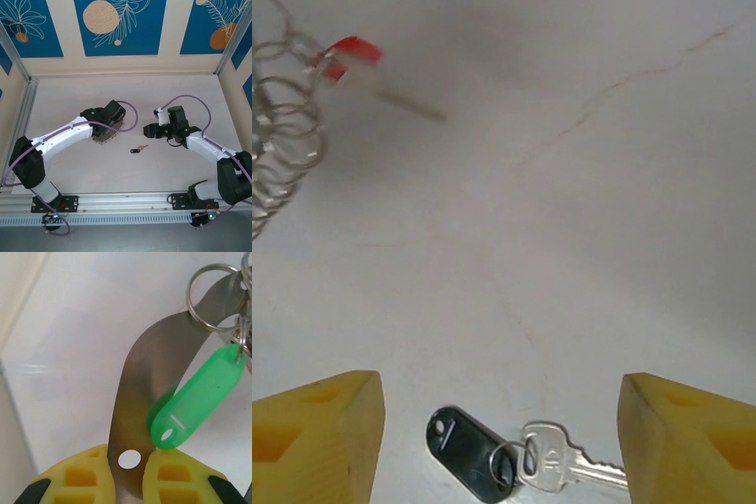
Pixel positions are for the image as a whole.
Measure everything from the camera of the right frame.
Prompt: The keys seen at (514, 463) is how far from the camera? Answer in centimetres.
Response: 19.4 centimetres

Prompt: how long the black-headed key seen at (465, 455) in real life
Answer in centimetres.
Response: 4.8 centimetres

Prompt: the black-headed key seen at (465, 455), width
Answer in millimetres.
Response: 25 millimetres

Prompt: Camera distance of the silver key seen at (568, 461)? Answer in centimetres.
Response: 18.4 centimetres

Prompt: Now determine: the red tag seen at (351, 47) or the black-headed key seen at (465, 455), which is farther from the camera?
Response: the red tag

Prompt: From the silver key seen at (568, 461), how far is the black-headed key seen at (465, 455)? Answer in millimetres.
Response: 45 millimetres

